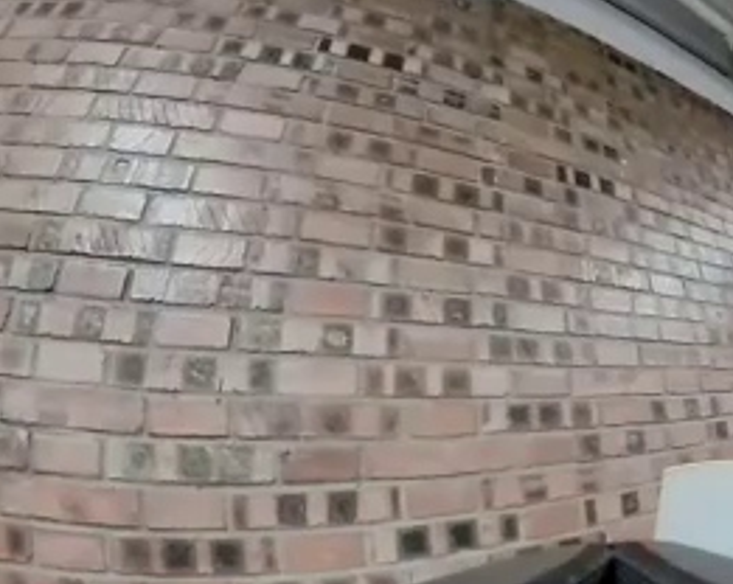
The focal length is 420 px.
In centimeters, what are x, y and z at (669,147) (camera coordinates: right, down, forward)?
(79.6, -44.5, 95.3)

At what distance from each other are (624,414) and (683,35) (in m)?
1.813

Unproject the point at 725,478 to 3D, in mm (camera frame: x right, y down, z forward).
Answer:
(422, 241, 360)

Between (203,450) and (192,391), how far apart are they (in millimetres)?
80

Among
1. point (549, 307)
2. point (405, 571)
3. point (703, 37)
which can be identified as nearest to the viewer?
point (405, 571)

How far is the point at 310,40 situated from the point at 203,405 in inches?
27.40

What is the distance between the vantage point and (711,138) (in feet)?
3.336

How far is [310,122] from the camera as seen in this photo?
799mm

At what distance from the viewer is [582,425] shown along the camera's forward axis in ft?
2.144

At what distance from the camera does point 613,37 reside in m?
1.081

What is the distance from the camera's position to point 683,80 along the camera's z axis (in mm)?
1089

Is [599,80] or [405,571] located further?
[599,80]

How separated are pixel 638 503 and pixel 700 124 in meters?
1.208

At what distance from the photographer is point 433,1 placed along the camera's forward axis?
3.200 ft

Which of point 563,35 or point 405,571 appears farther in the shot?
point 563,35

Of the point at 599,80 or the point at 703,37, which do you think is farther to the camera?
the point at 703,37

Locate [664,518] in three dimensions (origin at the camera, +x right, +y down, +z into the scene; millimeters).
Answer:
(355, 302, 404)

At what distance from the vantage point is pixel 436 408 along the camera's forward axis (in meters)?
0.648

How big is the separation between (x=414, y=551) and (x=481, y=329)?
14.44 inches

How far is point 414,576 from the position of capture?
1.820 feet

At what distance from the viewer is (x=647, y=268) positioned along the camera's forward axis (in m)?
0.792

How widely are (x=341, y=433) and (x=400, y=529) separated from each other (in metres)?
0.161

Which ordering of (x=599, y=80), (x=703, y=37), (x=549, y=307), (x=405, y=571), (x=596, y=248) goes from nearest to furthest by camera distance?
(x=405, y=571)
(x=549, y=307)
(x=596, y=248)
(x=599, y=80)
(x=703, y=37)
